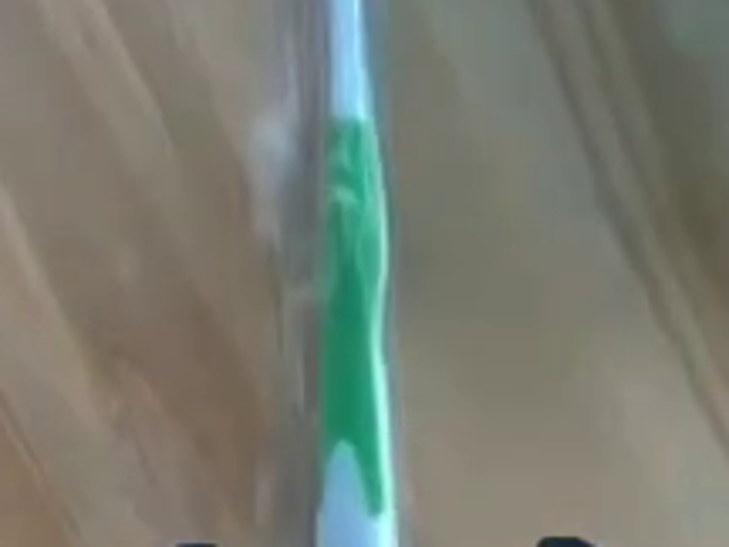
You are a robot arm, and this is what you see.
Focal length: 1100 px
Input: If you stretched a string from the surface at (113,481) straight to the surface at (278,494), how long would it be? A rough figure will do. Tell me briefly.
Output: Best guess: 26 millimetres.
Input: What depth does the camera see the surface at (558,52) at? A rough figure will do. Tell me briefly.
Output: Approximately 172 millimetres.
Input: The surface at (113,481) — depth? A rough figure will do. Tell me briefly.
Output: Looks like 169 millimetres.
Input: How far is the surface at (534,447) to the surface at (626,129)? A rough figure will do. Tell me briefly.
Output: Around 51 millimetres, point to point.
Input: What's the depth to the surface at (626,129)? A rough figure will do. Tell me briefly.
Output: Maybe 172 millimetres.
